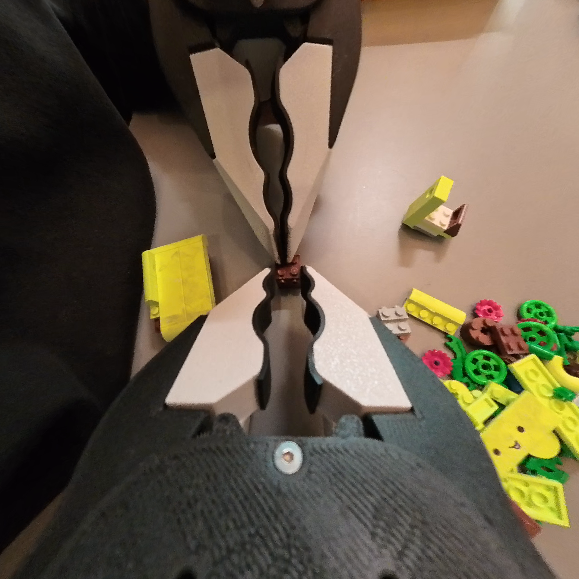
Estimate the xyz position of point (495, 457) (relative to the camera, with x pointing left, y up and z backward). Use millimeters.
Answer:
(-97, -79, -115)

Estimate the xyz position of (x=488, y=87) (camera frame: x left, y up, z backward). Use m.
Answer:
(-0.175, 0.178, -0.214)

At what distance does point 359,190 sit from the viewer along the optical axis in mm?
190

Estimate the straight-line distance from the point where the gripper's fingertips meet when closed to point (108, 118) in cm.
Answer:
16.3

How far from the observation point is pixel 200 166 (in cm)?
21.1

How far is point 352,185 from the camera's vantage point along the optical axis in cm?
19.2

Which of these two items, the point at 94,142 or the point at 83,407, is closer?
the point at 83,407

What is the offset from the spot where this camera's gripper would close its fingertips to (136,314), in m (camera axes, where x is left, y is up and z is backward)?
(0.105, -0.031, -0.014)

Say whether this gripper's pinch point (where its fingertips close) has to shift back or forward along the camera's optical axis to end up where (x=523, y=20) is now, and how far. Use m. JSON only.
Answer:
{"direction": "forward", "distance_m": 0.087}

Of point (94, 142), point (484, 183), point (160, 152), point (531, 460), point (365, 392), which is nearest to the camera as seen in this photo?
point (365, 392)

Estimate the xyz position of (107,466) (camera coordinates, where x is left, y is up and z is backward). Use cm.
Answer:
(3.9, -3.8, -5.2)

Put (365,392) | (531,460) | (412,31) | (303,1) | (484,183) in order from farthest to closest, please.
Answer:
(412,31) → (484,183) → (531,460) → (303,1) → (365,392)

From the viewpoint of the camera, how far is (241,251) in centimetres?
18.0

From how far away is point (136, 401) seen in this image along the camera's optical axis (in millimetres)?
64

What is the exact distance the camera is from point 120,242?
0.544 feet

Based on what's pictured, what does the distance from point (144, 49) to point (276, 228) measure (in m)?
0.196

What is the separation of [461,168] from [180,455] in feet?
0.804

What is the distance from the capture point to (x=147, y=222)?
187mm

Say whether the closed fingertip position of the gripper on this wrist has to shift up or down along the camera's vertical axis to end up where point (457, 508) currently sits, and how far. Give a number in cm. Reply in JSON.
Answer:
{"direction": "down", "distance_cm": 5.3}

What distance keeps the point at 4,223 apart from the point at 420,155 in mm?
271

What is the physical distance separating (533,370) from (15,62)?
307mm

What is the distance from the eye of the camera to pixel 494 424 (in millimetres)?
118

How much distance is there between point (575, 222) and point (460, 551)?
228 millimetres

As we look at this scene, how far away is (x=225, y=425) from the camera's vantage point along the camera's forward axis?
0.191ft

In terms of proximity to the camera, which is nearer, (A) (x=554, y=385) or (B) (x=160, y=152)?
(A) (x=554, y=385)

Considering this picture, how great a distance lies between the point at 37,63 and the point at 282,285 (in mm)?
178
